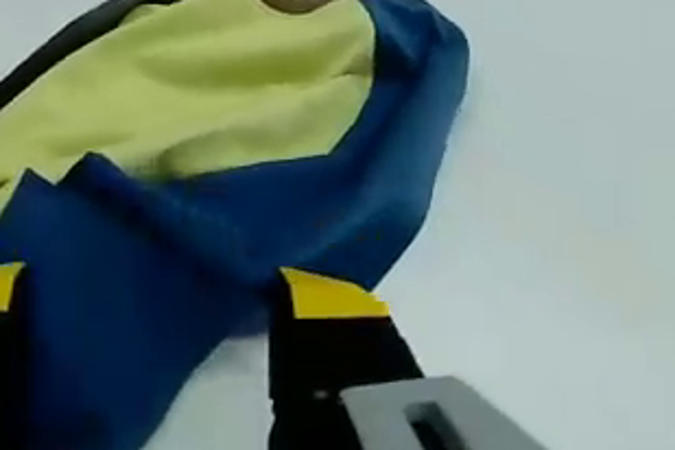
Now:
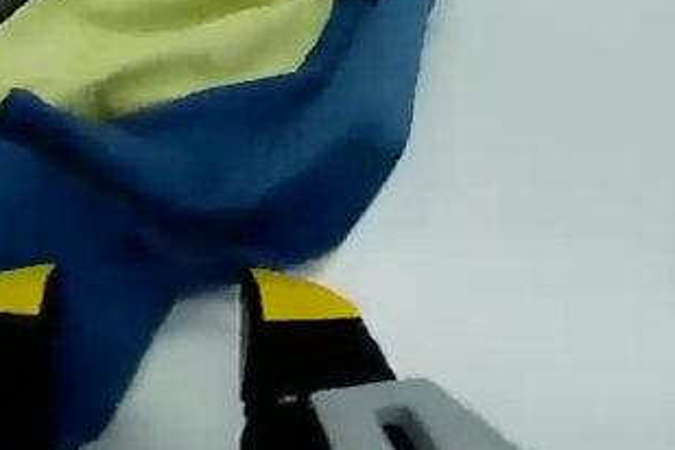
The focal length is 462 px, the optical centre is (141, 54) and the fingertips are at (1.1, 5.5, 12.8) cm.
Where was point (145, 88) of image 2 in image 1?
[202, 156]
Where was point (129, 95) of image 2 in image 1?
[189, 161]
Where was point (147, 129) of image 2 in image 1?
[202, 196]
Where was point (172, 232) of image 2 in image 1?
[220, 286]
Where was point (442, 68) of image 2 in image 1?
[468, 150]
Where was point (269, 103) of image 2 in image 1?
[310, 178]
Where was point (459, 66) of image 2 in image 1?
[480, 153]
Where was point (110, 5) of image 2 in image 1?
[166, 61]
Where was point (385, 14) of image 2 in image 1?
[420, 100]
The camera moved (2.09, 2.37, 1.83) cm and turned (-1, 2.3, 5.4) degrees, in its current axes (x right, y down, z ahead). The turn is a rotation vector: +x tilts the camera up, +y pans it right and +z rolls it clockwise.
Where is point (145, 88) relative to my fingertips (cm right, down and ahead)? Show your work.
Same point in image 1: (202, 156)
Lens distortion: small
With the camera's turn undone = (202, 156) rotated by (1, -2.3, -5.4) degrees = (192, 142)
Disparity in y = 142 - 88 = 54 px
Pixels from centre = 142 - 54 = 88 px
Depth = (focal length * move down - pixels from centre * move ahead) / disparity = (462 * 2.37 - 88 * 1.83) / 54 = (1094.94 - 161.04) / 54 = 933.9 / 54 = 17.3 cm
Right of the camera = (x - centre x) * depth / focal length = (145 - 141) * 17.3 / 462 = 0.1 cm
Down from the camera = (y - centre y) * depth / focal length = (88 - 54) * 17.3 / 462 = 1.3 cm
From the fingertips = (right, down, depth) - fingertips = (0.1, 1.3, 17.3) - (1.1, 5.5, 12.8) = (-1.0, -4.2, 4.5) cm
Between the fingers? no
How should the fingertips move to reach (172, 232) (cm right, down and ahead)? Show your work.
Same point in image 1: (220, 286)
Lens distortion: too large to triangulate
Estimated depth ~ 12.2 cm
Right of the camera ~ 0.9 cm
Down from the camera ~ 5.0 cm
From the fingertips = (right, down, depth) - fingertips = (0.9, 5.0, 12.2) - (1.1, 5.5, 12.8) = (-0.2, -0.5, -0.6) cm
Between the fingers? yes
